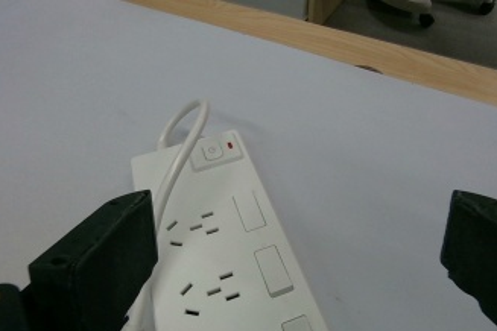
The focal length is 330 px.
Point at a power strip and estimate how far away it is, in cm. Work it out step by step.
Location: (236, 310)
Edges: (154, 303), (289, 243)
Apparent size = sqrt((289 - 154)^2 + (303 - 243)^2) = 148 px
Physical size: about 8.3 cm
Depth = focal length * physical size / apparent size = 330 * 8.3 / 148 = 18.5 cm
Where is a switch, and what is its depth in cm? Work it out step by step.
Location: (278, 284)
Edges: (265, 249), (282, 293)
Apparent size = sqrt((282 - 265)^2 + (293 - 249)^2) = 47 px
Physical size: about 2.7 cm
Depth = focal length * physical size / apparent size = 330 * 2.7 / 47 = 19.0 cm
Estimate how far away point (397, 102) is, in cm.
31.2
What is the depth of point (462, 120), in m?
0.296
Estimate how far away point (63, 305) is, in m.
0.060
